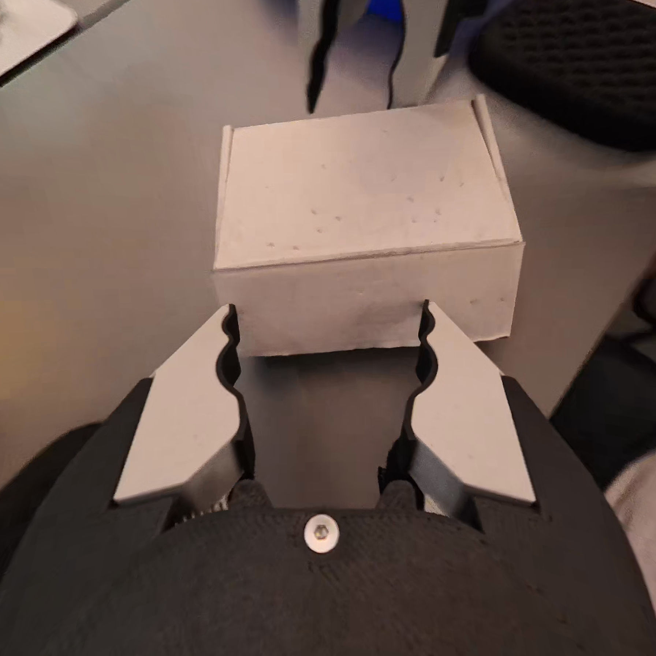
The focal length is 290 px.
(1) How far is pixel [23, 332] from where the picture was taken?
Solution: Around 8.5 in.
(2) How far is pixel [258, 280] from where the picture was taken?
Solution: Around 5.8 in.
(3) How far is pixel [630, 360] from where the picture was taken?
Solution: Around 12.3 in.
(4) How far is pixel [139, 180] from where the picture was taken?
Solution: Around 9.9 in.
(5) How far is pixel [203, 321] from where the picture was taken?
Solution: Around 8.0 in.
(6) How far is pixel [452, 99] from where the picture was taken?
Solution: Around 9.8 in.
